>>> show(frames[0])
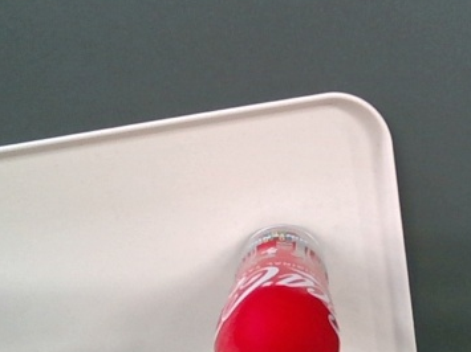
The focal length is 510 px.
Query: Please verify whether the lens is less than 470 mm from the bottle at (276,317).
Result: Yes.
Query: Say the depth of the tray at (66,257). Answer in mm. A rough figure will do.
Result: 322
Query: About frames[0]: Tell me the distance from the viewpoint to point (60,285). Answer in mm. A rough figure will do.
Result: 325
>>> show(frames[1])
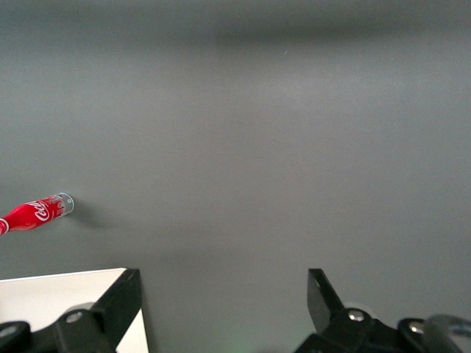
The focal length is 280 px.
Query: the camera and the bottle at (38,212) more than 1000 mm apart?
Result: No.
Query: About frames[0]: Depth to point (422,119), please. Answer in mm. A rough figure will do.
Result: 305
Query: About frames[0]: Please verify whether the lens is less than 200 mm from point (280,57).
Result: No.
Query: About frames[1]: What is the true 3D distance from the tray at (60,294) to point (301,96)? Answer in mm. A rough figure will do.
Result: 737
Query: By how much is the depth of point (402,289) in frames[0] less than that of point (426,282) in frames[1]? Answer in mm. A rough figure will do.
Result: 330
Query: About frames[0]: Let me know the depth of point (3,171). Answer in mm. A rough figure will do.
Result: 314
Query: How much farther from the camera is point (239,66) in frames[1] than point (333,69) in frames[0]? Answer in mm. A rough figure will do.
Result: 295
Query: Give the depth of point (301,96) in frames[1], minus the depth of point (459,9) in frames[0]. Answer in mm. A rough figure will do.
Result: 308
